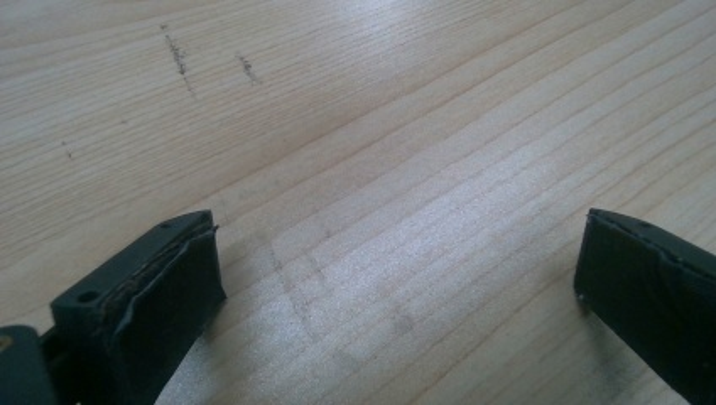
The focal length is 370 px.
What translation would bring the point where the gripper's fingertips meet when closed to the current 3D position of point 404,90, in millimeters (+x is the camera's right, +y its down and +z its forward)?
(6, -45, 14)

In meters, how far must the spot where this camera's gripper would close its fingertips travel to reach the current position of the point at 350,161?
0.023

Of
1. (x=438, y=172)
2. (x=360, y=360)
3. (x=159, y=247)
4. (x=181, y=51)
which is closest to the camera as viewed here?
(x=159, y=247)

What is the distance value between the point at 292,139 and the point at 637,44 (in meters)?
0.132

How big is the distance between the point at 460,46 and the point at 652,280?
0.337 feet

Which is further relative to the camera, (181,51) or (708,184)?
(181,51)

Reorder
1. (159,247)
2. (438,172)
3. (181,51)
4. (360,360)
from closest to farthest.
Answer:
(159,247), (360,360), (438,172), (181,51)

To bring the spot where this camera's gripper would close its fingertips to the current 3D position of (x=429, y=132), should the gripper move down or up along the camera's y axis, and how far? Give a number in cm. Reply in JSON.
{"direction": "up", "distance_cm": 2.9}

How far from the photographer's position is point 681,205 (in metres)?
0.106

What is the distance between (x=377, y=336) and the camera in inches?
3.61

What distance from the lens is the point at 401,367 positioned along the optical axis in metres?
0.089

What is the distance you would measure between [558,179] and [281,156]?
0.085 metres

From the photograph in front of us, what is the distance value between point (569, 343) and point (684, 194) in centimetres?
6.0

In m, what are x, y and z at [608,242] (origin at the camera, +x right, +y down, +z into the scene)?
(0.052, 0.008, 0.074)

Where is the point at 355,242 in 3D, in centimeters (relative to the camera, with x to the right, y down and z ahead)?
(0.0, 1.1, 10.2)

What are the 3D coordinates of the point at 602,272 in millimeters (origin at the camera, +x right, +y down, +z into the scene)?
(53, 15, 78)

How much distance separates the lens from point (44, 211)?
10.7cm

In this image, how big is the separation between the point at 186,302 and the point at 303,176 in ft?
0.169

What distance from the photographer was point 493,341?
9.1cm

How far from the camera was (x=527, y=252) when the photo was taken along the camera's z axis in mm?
101

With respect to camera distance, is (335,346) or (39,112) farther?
(39,112)

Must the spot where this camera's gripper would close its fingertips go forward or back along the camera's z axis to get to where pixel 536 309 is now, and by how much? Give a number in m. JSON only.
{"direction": "back", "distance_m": 0.019}

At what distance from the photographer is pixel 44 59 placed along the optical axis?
133mm

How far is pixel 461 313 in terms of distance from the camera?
0.094 m

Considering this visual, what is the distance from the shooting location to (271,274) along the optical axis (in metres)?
0.098

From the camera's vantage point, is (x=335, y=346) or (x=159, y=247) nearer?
(x=159, y=247)
